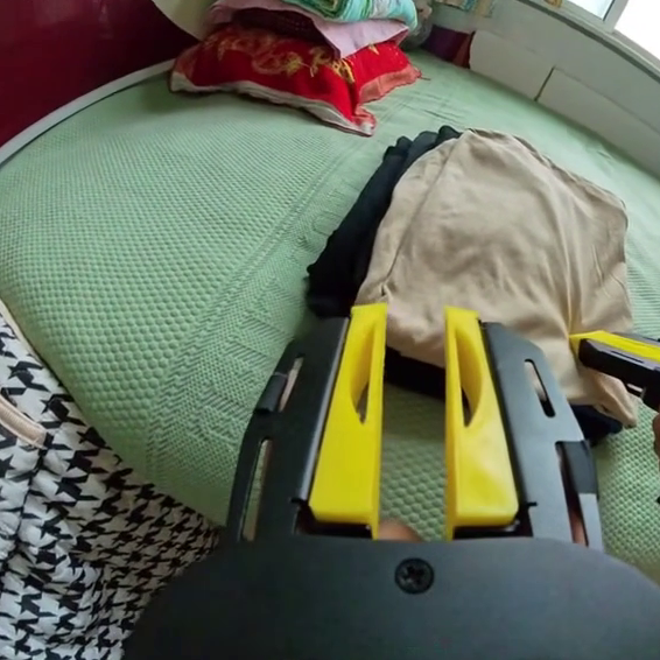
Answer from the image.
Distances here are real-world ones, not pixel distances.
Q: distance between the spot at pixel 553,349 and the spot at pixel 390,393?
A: It comes to 114 mm.
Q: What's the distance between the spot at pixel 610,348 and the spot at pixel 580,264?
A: It comes to 85 mm.
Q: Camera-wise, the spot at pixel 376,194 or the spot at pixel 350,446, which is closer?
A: The nearer one is the spot at pixel 350,446.
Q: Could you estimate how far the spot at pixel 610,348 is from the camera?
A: The camera is 159 mm from the spot at pixel 610,348.
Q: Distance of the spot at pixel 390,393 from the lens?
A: Depth: 194 mm.
